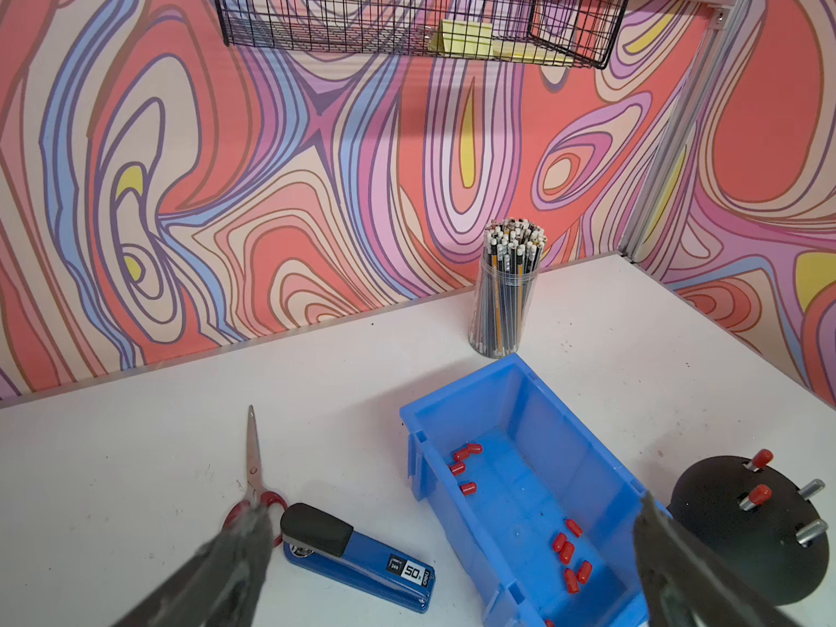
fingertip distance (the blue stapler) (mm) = 283
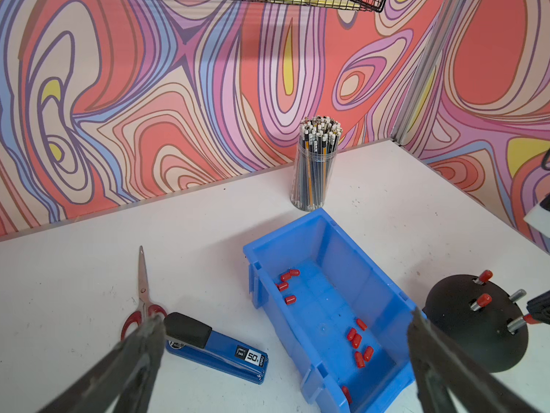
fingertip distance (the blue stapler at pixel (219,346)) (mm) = 280
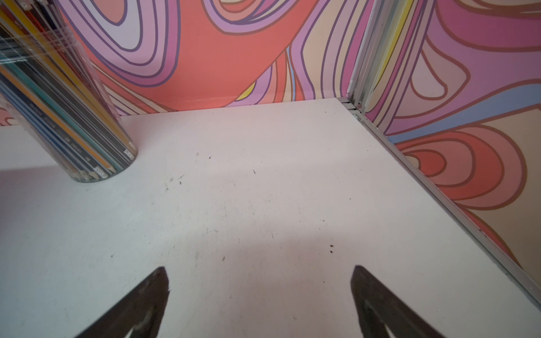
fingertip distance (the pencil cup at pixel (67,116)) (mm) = 255
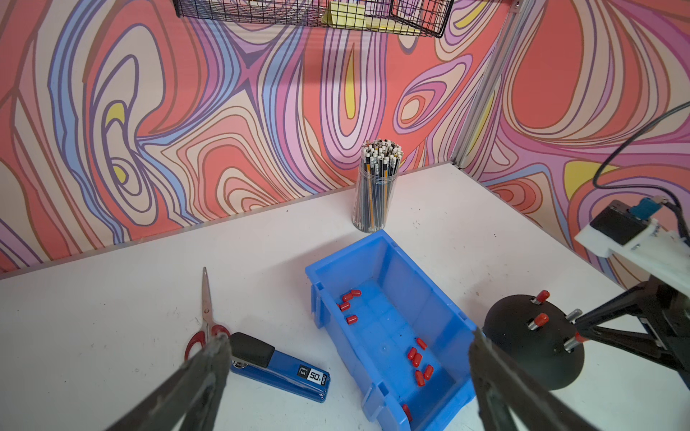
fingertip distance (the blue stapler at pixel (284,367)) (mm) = 280
